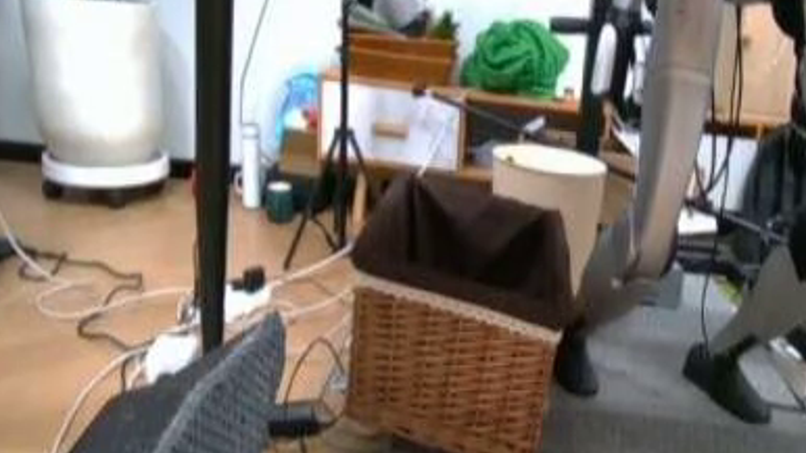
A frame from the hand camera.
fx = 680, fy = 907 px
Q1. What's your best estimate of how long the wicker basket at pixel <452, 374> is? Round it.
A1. 29 centimetres.

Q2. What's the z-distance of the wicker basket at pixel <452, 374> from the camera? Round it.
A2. 98 centimetres.

